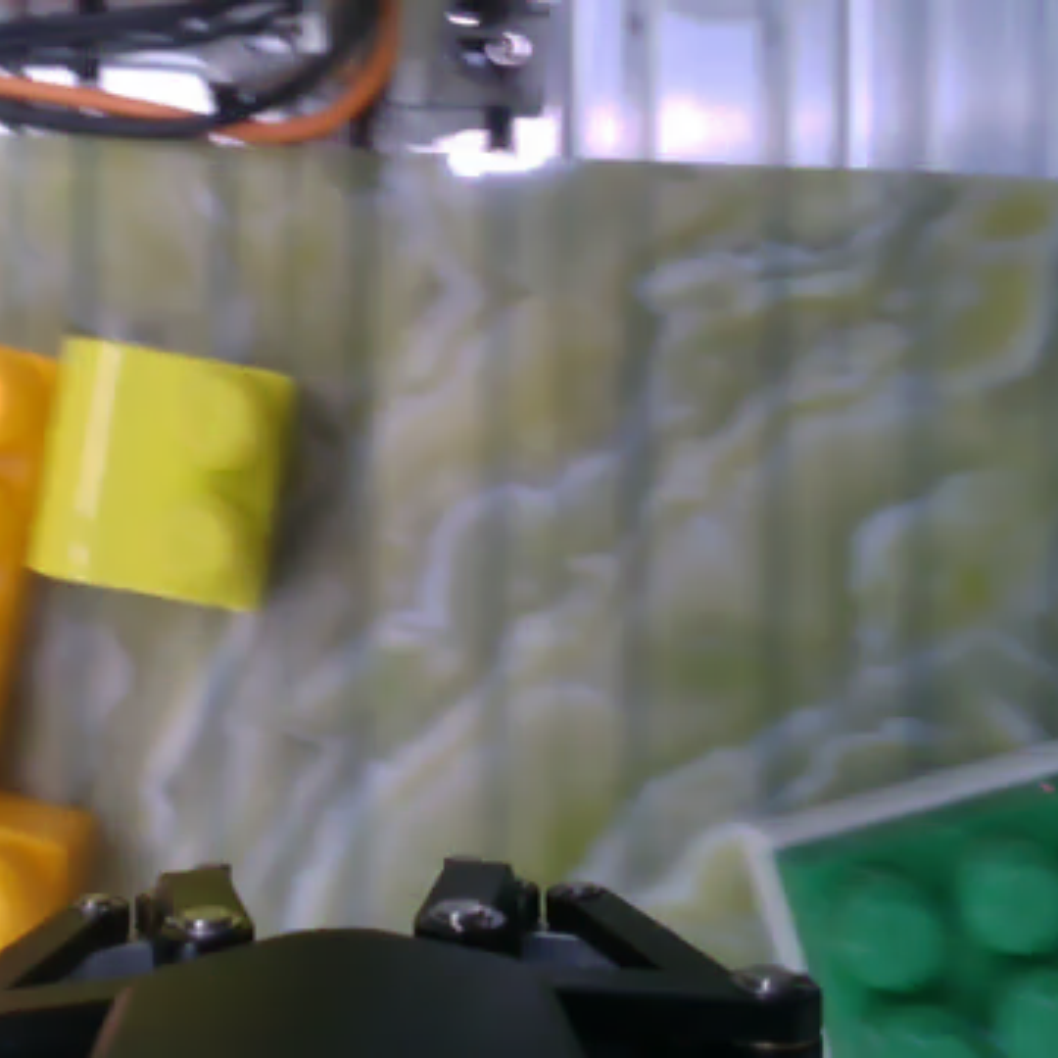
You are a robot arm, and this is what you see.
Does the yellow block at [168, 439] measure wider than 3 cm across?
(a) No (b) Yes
b
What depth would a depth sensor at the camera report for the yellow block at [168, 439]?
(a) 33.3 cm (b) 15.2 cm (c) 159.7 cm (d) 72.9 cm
a
